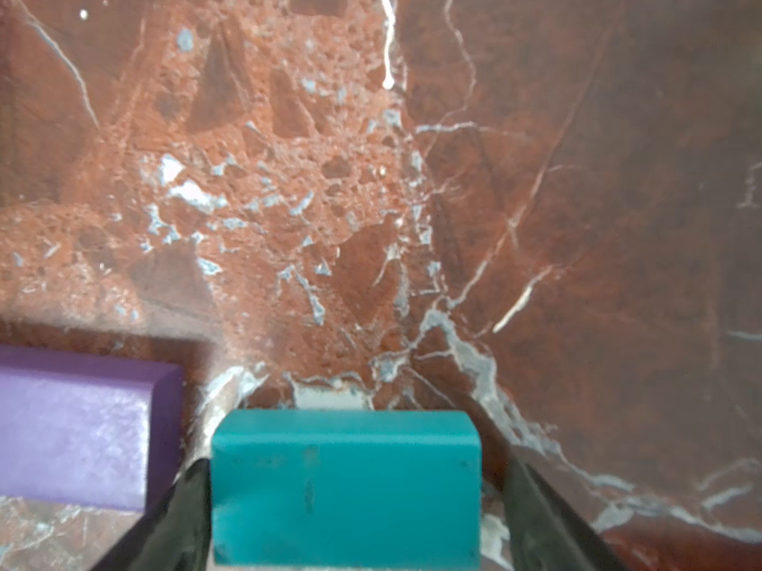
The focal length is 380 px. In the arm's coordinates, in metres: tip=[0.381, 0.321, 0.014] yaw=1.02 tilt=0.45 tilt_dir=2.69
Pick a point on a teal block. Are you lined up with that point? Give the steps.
Teal block: pixel (346, 488)
Spot straight below the gripper: (360, 474)
Gap right in the image: about -0.003 m
Gap up in the image: about 0.003 m
Image right, in the arm's axes = (cos(yaw), sin(yaw)) = (cos(1.02), sin(1.02)) = (0.523, 0.852)
Image up, in the arm's axes = (-sin(yaw), cos(yaw)) = (-0.852, 0.523)
Move = gap right * image right + gap up * image up = -0.003 * (0.523, 0.852) + 0.003 * (-0.852, 0.523) = (-0.004, -0.001) m
Target = tip + move = (0.381, 0.321) + (-0.004, -0.001) = (0.377, 0.320) m
Distance to move = sqrt((-0.004)^2 + (-0.001)^2) = 0.004 m
Lined up (within 0.02 m)? 0.004 < 0.02, so yes
